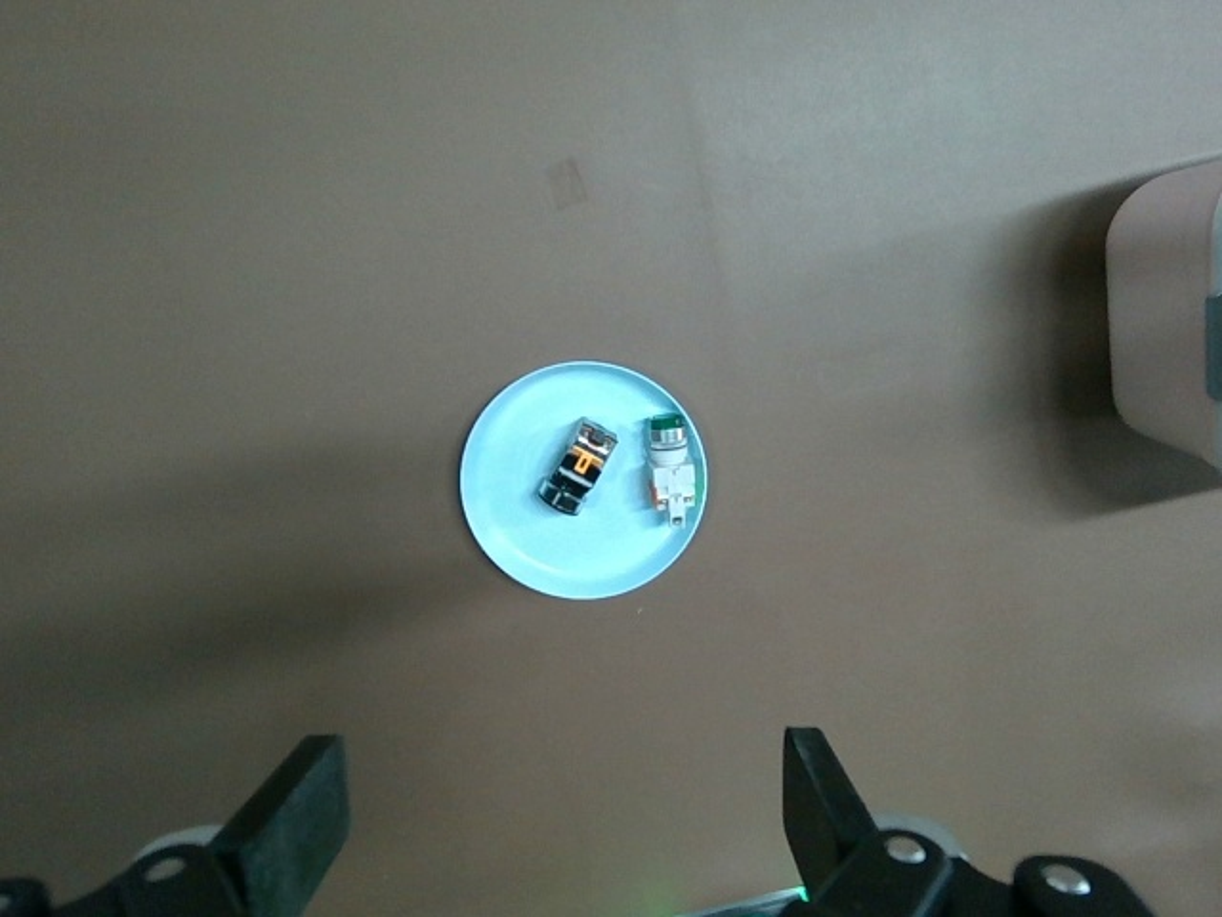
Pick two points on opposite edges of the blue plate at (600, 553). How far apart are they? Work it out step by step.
Real span ≈ 18.4 cm
Opposite edges: (584, 362), (584, 598)
Span in pixels = 598 − 362 = 236 px
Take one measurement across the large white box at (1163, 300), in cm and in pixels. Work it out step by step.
Real span ≈ 18.4 cm
Opposite edges: (1163, 174), (1163, 442)
Span in pixels = 442 − 174 = 268 px
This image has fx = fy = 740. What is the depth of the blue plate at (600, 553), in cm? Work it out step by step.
Depth = focal length × real span / span in pixels = 740 × 18.4 / 236 = 57.7 cm
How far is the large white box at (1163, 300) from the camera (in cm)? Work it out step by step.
Depth = focal length × real span / span in pixels = 740 × 18.4 / 268 = 50.8 cm
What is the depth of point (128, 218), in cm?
51.4
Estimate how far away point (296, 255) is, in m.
0.525
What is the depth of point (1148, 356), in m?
0.509
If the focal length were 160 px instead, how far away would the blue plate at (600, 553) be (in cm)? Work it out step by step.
Depth = focal length × real span / span in pixels = 160 × 18.4 / 236 = 12.5 cm
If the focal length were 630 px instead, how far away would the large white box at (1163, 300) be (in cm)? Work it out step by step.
Depth = focal length × real span / span in pixels = 630 × 18.4 / 268 = 43.3 cm
